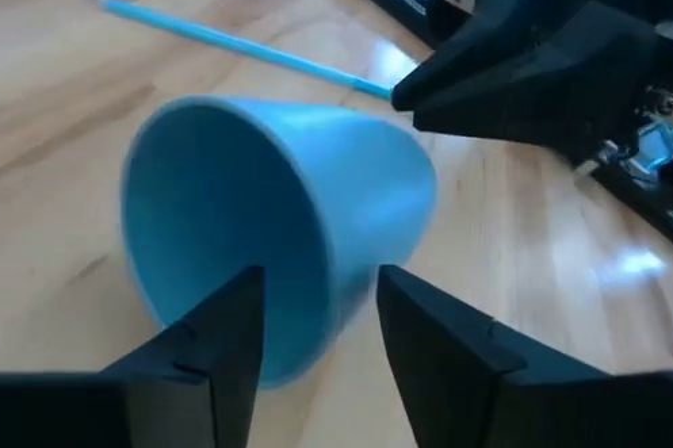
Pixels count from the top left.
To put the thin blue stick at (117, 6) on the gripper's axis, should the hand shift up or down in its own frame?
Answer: up
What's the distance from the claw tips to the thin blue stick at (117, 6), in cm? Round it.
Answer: 19 centimetres
